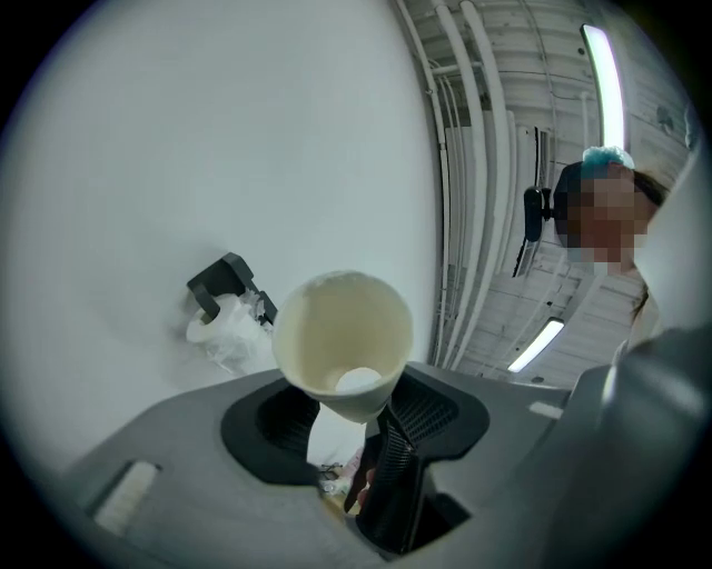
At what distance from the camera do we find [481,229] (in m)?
1.216

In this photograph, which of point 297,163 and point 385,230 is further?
point 385,230

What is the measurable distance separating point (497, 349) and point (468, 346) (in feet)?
1.710

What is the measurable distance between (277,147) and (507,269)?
2.022m

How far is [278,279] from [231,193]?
215 millimetres

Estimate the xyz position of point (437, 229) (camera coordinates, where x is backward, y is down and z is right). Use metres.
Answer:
(-1.438, -0.509, 0.760)

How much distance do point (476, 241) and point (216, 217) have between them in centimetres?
172.7

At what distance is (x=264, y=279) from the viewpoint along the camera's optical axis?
35.8cm

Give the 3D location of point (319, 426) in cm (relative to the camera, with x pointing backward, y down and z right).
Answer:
(-62.1, 64.9, -16.5)

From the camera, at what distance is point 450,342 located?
2391mm

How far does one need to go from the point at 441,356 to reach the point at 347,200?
3313 millimetres

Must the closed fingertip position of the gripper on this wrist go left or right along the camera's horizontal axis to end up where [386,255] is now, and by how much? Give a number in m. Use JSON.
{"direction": "right", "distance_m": 0.135}

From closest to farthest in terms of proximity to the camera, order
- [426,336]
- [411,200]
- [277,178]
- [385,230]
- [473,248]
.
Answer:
[277,178] < [385,230] < [411,200] < [473,248] < [426,336]

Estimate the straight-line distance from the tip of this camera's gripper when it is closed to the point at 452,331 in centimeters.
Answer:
271.6

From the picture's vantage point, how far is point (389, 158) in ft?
2.087

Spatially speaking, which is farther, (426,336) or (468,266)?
(426,336)

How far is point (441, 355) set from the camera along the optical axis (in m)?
2.836

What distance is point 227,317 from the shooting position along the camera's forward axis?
0.674 feet

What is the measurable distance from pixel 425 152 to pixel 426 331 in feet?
6.376

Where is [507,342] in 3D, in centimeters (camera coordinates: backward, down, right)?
(-208.2, 95.2, 243.9)

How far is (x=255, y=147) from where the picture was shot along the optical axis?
26.1cm

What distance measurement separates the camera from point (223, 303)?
0.737 feet

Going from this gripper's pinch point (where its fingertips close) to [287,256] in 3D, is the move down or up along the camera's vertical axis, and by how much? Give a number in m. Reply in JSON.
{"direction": "up", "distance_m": 0.122}

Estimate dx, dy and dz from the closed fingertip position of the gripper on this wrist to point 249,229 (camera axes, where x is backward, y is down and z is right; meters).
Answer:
(-0.198, -0.167, -0.230)

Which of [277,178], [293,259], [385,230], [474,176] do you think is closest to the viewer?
[277,178]

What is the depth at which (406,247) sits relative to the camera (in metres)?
0.939

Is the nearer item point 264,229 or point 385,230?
point 264,229
